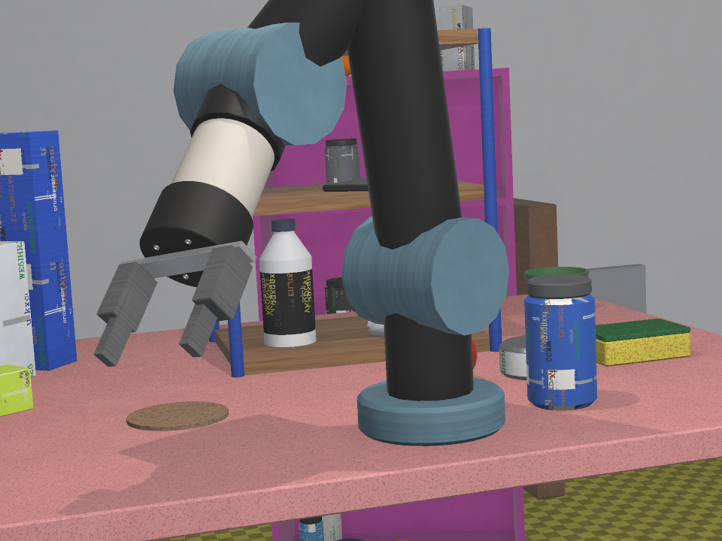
* **the jar at (560, 342) distance from the bottle at (286, 288):** 1.4 feet
* **the coaster at (177, 415) distance from point (568, 343):** 1.3 feet
* **the sponge at (641, 342) distance from point (108, 351):** 2.2 feet
* **point (354, 58) distance from point (653, 333):** 1.7 feet
